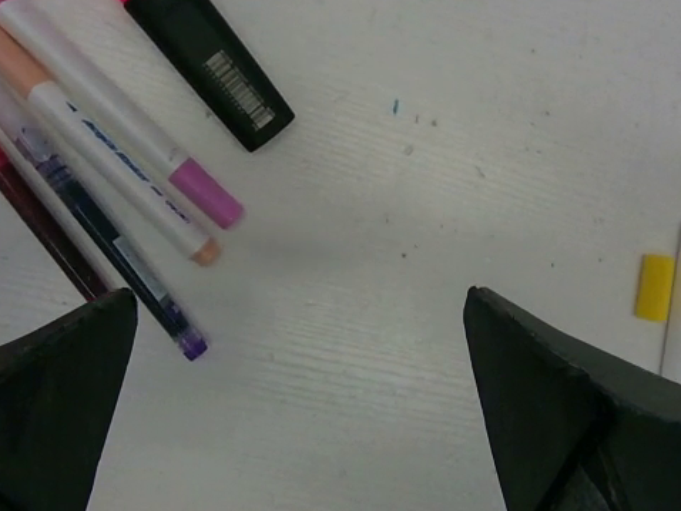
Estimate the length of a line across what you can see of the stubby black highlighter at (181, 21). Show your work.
Actual size ≈ 2.6 cm
Edges: (155, 43), (208, 0)
Size in the image = √((208 − 155)² + (43 − 0)²) = 68 px
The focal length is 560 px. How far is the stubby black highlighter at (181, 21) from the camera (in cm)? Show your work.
Distance = focal length × actual size ÷ size in the image = 560 × 2.6 ÷ 68 = 21.4 cm
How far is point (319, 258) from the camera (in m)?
0.237
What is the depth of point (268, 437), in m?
0.241
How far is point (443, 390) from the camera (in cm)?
25.2
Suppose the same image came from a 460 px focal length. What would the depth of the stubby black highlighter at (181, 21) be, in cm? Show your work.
Distance = focal length × actual size ÷ size in the image = 460 × 2.6 ÷ 68 = 17.6 cm
